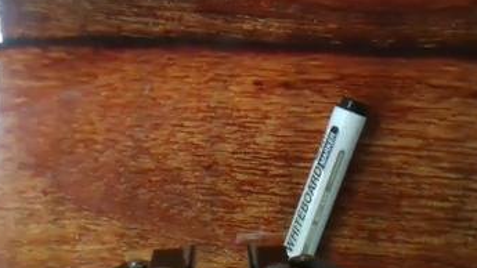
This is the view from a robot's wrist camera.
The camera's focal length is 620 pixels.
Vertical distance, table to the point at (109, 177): 0.0cm
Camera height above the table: 31.1cm
